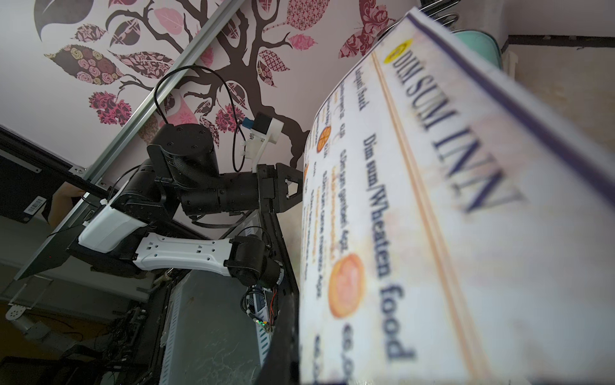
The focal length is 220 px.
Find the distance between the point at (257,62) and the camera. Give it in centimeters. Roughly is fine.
58
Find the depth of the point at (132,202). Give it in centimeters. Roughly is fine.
28
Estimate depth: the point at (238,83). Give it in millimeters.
597
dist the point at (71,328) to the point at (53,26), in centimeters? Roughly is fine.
314
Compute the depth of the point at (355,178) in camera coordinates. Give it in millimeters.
79
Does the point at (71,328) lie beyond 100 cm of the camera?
Yes
